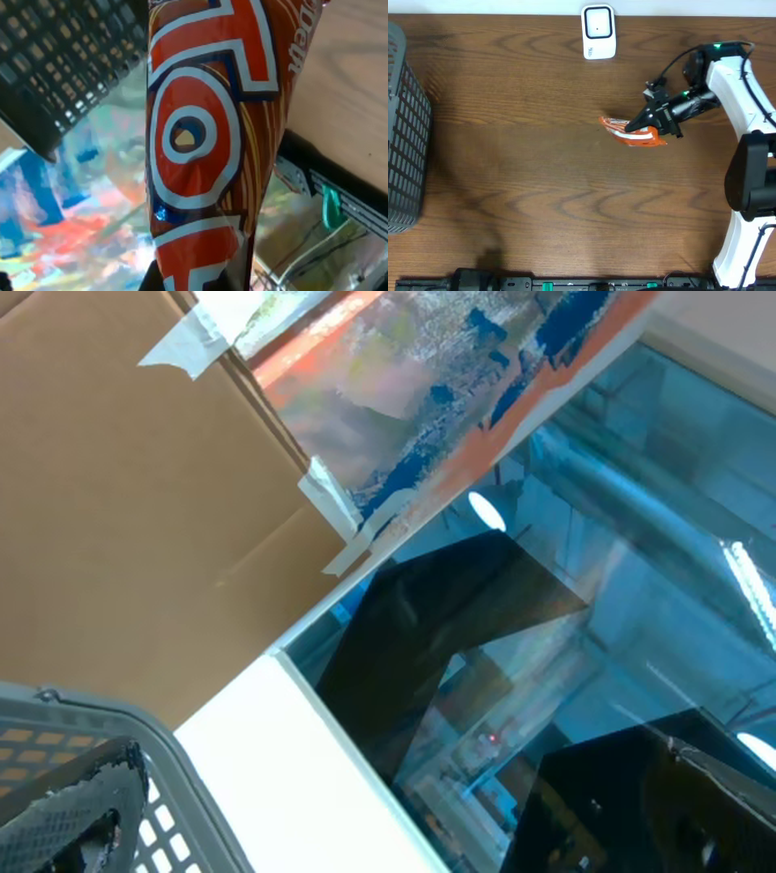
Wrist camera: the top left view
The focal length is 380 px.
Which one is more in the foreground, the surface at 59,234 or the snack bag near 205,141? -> snack bag near 205,141
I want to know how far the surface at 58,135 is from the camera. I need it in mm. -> 541
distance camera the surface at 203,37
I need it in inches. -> 3.1
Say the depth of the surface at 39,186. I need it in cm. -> 103.3
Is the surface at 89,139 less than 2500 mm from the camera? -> Yes.
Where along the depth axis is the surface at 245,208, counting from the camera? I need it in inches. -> 3.0
